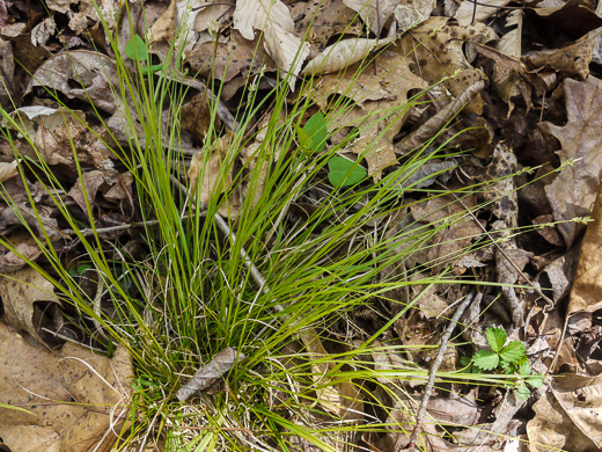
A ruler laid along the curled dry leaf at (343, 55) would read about 3.0 inches.
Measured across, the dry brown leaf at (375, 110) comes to 2.9 inches.
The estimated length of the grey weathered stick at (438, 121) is 3.4 inches.
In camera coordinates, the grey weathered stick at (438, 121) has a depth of 17.6 inches.
